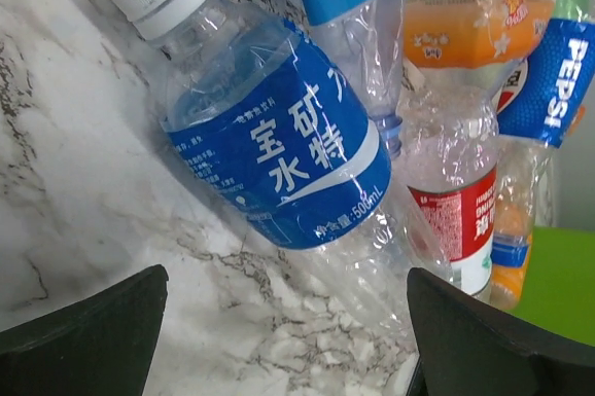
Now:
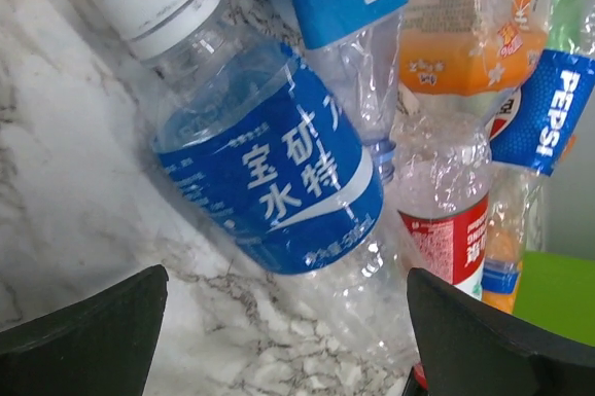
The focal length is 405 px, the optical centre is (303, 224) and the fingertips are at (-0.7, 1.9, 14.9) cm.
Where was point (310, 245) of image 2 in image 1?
[319, 218]
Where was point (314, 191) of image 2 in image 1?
[321, 163]
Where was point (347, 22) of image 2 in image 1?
out of view
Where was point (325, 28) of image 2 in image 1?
[329, 3]
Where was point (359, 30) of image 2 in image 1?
[363, 4]
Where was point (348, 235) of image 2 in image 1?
[357, 207]
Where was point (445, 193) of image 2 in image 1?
[452, 167]
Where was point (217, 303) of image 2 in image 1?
[232, 281]
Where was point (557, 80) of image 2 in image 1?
[565, 49]
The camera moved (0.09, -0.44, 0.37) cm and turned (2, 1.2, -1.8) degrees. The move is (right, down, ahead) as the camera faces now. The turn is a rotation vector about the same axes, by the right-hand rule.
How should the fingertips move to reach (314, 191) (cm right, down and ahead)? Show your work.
Match in image 1: (321, 163)
Lens distortion: small
With the camera's turn undone = (321, 163) rotated by (-2, -1.2, 1.8) degrees = (314, 178)
Disparity in y = 178 − 191 = -13 px
Pixels from centre = 178 − 224 = -46 px
Depth = (focal length × move down − pixels from centre × move ahead) / disparity = (405 × (-0.44) − (-46) × 0.37) / (-13) = (-178.2 − (-17.02)) / (-13) = -161.18 / (-13) = 12.4 cm
Right of the camera = (x − centre x) × depth / focal length = (314 − 303) × 12.4 / 405 = 0.3 cm
Down from the camera = (y − centre y) × depth / focal length = (191 − 224) × 12.4 / 405 = -1.0 cm
From the fingertips = (right, down, depth) − fingertips = (0.3, -1.0, 12.4) − (-0.7, 1.9, 14.9) = (1.0, -2.9, -2.5) cm
Between the fingers? no
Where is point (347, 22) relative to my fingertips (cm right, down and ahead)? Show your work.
Match in image 1: out of view, so can't triangulate
Depth ≈ 15.0 cm
Right of the camera = (x − centre x) × depth / focal length = (347 − 303) × 15.0 / 405 = 1.6 cm
Down from the camera = (y − centre y) × depth / focal length = (22 − 224) × 15.0 / 405 = -7.5 cm
From the fingertips = (right, down, depth) − fingertips = (1.6, -7.5, 15.0) − (-0.7, 1.9, 14.9) = (2.3, -9.4, 0.1) cm
Between the fingers? no
